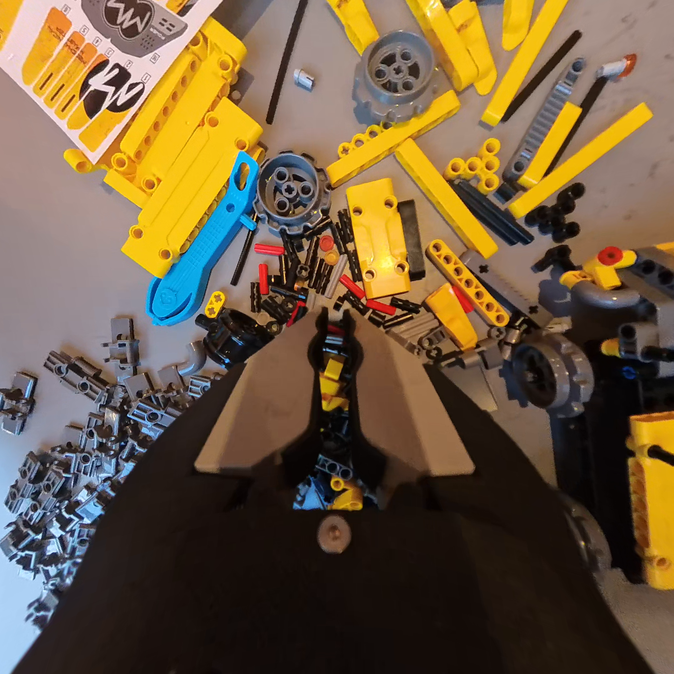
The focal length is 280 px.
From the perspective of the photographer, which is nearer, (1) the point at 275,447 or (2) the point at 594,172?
(1) the point at 275,447

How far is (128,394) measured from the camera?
6.39 inches

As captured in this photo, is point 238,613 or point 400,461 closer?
point 238,613

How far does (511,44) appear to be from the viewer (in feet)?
0.441

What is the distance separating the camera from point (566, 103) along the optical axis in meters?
0.131

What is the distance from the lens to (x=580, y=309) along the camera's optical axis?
0.480 ft

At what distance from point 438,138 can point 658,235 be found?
12.0cm

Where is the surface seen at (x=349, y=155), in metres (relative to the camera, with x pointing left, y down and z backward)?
(-0.006, -0.089, -0.139)

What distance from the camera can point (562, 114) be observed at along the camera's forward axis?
0.132 m

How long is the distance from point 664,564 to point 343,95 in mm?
256

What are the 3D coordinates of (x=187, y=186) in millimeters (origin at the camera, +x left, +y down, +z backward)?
(72, -72, -136)

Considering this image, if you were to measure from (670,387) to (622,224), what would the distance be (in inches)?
3.20

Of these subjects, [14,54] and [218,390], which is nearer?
[218,390]

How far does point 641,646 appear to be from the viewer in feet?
0.532

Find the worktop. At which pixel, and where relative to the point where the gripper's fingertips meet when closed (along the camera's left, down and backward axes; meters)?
[54, 255], offset (0.160, -0.032, -0.009)

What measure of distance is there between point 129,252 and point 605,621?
19.4 centimetres

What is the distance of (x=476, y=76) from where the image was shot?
0.133 m

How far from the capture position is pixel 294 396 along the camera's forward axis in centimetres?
8.3
